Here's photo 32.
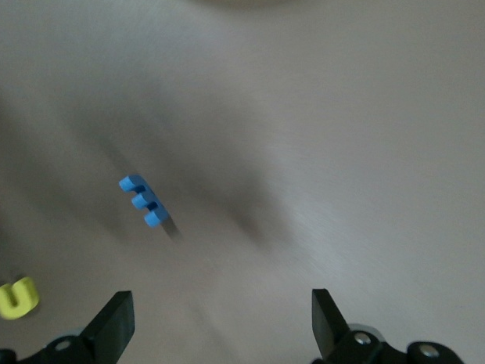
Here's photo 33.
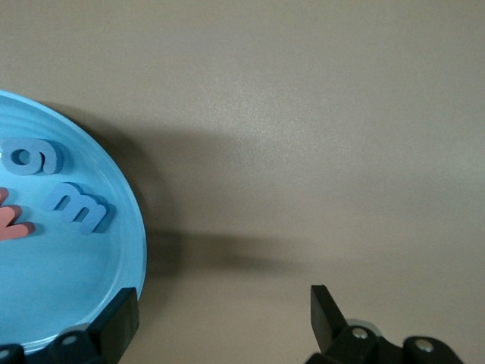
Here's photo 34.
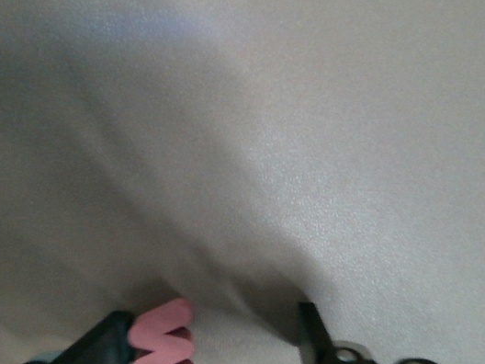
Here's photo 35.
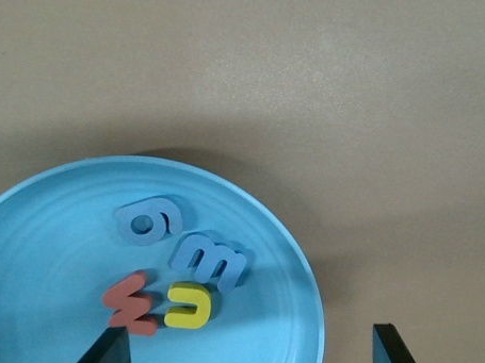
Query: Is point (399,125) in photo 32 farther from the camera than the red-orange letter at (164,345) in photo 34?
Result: Yes
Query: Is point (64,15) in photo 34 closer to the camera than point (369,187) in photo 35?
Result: Yes
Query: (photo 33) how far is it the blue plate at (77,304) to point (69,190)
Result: Approx. 84 mm
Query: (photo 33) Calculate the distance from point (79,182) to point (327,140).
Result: Approx. 177 mm
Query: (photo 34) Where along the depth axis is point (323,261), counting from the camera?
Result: Approx. 148 mm
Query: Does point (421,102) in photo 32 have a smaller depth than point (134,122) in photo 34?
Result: No
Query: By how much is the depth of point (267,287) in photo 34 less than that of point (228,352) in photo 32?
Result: 72 mm
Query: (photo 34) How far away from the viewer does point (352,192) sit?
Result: Approx. 146 mm
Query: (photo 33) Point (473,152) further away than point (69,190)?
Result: Yes
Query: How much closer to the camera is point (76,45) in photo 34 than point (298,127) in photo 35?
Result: 96 mm
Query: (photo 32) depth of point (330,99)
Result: Approx. 208 mm
